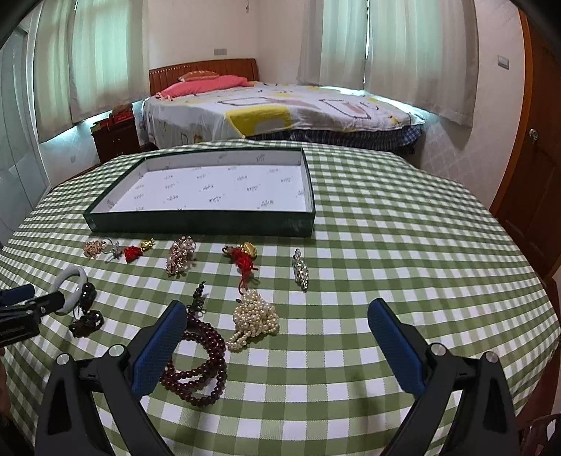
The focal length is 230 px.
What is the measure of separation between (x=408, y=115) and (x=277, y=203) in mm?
1443

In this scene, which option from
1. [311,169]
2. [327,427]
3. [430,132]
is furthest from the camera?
[430,132]

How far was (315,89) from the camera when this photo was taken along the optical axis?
163.1 centimetres

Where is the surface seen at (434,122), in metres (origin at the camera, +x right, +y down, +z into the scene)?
(1.106, -0.778, 1.194)

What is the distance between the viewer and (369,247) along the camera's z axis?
24.5 cm

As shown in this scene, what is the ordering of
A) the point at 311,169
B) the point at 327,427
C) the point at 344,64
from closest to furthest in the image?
1. the point at 327,427
2. the point at 311,169
3. the point at 344,64

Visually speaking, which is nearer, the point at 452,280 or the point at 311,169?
the point at 452,280

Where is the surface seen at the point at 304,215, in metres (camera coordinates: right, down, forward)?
(0.025, -0.013, 0.233)

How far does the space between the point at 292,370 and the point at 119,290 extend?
0.188 metres

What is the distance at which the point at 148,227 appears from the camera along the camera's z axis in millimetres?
248

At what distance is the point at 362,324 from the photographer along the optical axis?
0.168 metres

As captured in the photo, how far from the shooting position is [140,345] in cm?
6.5

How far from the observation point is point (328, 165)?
41.9cm

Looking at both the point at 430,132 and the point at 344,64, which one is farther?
the point at 344,64

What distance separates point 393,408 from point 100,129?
7.927 feet

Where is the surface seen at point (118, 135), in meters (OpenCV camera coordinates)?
(-1.514, -0.908, 1.579)

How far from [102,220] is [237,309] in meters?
0.240

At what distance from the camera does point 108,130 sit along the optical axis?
58.06 inches

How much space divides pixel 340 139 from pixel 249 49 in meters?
2.481

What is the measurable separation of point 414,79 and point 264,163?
1480 millimetres

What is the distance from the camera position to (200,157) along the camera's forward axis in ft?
1.324

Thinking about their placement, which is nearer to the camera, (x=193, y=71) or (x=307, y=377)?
(x=307, y=377)

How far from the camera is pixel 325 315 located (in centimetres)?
17.7
